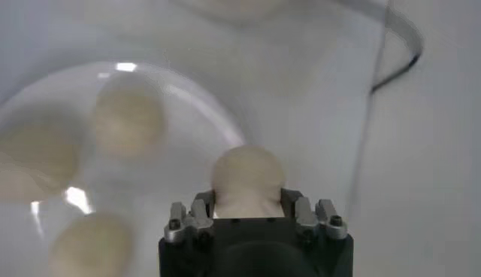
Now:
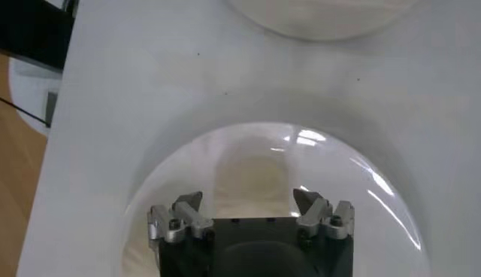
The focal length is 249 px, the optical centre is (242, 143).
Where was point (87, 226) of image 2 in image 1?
out of view
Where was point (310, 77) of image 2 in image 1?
[193, 53]
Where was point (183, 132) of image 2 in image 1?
[71, 65]
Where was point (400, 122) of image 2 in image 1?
[250, 103]
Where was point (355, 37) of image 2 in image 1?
[234, 33]
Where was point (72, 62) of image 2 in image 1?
out of view
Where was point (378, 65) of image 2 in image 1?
[245, 59]
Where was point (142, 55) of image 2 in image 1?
out of view
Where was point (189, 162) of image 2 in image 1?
[70, 90]
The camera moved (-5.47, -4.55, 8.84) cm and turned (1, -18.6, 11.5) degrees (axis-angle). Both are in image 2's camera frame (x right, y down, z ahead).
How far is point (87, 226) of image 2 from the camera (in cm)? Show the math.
Match in image 1: out of view, so can't triangulate
Depth by eye ~ 27.7 cm
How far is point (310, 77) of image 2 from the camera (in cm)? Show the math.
Match in image 1: (193, 53)
Lens distortion: small
Without the rotation = (193, 53) rotated by (-1, 18.6, -11.5) degrees = (258, 63)
Parallax in x = 258 - 310 = -52 px
Pixels from centre = 258 - 242 = 16 px
Depth = (focal length * move right - pixels from centre * move ahead) / parallax = (249 * (-5.47) - 16 * 8.84) / (-52) = (-1362.03 - 141.44) / (-52) = -1503.47 / (-52) = 28.9 cm
